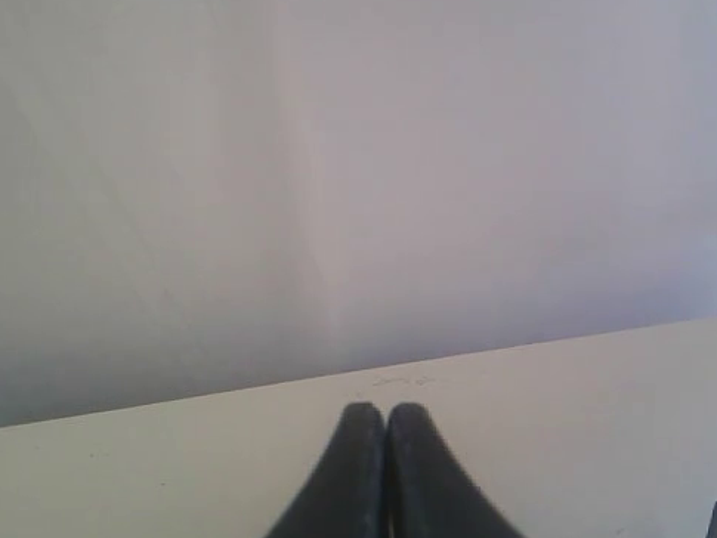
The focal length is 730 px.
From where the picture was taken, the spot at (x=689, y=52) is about 65.5 cm away.
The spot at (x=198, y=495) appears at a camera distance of 75.4 cm.
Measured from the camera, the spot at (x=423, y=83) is 69.9 cm away.
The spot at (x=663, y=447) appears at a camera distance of 62.4 cm.
